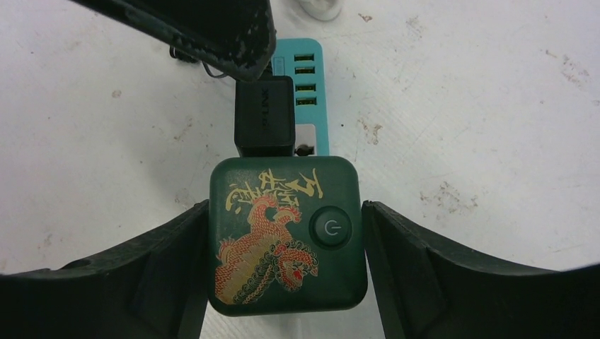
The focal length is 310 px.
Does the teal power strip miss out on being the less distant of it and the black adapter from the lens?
yes

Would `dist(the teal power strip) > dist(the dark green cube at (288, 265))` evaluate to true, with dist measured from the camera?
yes

